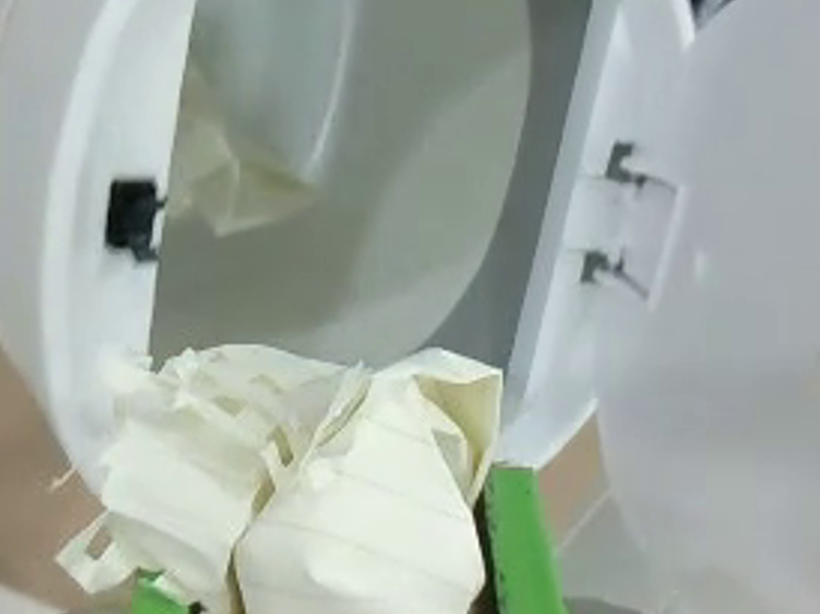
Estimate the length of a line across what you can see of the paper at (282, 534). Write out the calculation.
Physical span: about 4.3 cm
Edge pixels: (106, 481), (473, 592)
Span in pixels = sqrt((473 - 106)^2 + (592 - 481)^2) = 383 px
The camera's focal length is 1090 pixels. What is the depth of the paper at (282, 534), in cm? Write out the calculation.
Depth = focal length * physical span / span in pixels = 1090 * 4.3 / 383 = 12.2 cm
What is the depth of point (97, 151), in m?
0.157
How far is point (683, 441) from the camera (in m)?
0.197
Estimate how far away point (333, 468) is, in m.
0.117
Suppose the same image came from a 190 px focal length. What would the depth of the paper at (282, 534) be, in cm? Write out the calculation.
Depth = focal length * physical span / span in pixels = 190 * 4.3 / 383 = 2.1 cm
